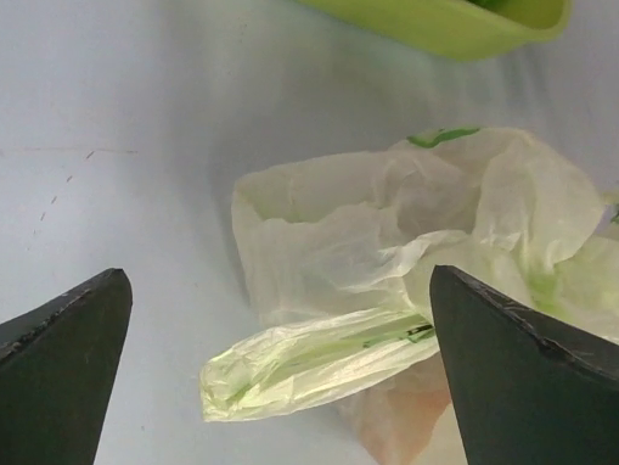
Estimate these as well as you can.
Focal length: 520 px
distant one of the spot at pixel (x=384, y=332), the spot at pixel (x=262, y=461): spot at pixel (x=262, y=461)
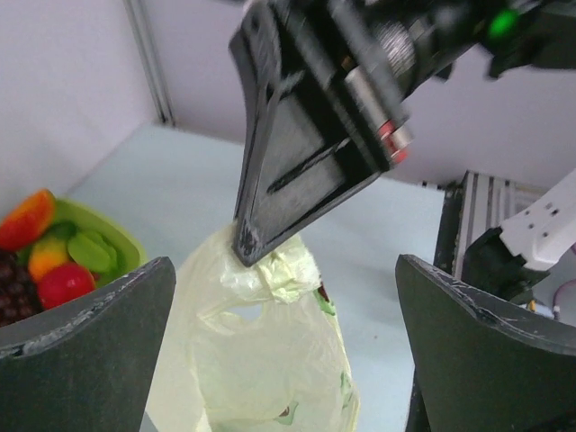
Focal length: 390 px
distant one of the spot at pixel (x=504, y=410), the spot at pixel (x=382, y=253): spot at pixel (x=382, y=253)
